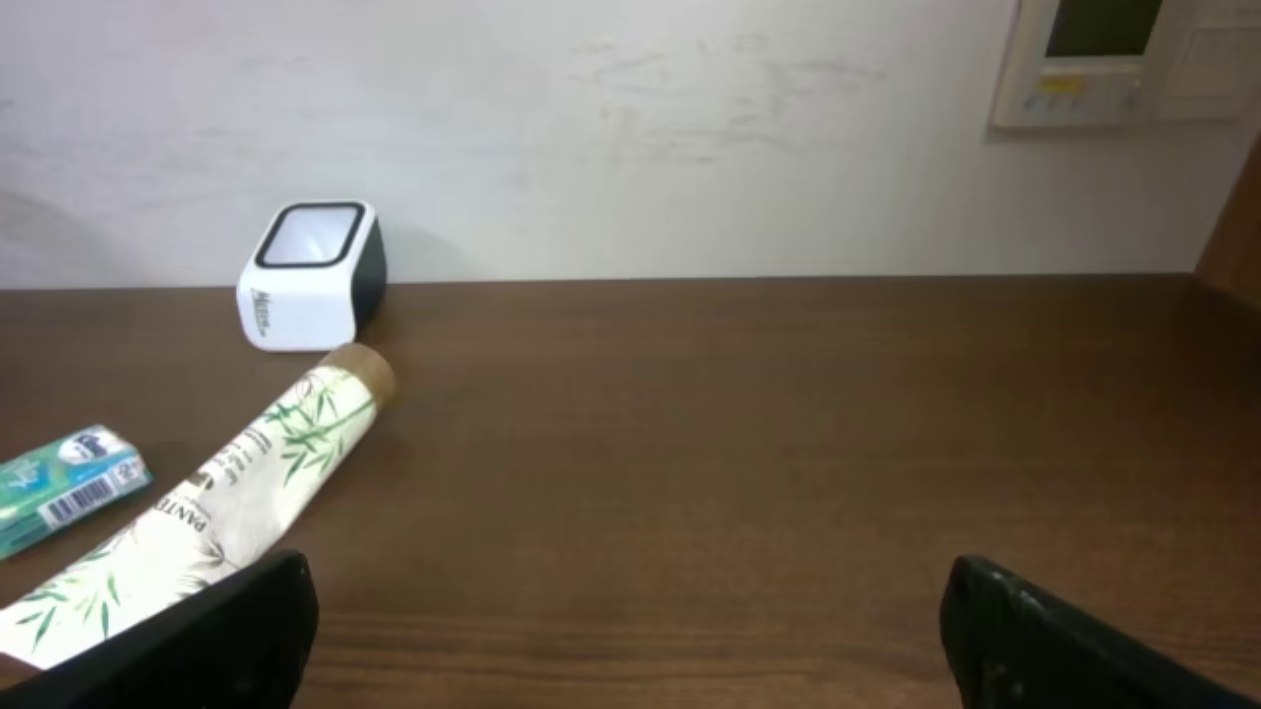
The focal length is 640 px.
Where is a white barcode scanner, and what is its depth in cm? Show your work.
Position in the image: (312, 278)
Edge pixels: (241, 275), (385, 275)
Size in the image = 385 - 241 = 144 px
Actual size: about 11.5 cm
Distance = focal length * actual size / size in the image = 640 * 11.5 / 144 = 51.1 cm
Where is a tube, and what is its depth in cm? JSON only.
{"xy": [221, 518], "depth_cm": 29.6}
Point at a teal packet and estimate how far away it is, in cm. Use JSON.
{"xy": [75, 473], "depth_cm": 34.3}
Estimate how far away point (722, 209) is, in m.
0.601
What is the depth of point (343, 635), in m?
0.283
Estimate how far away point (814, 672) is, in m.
0.263
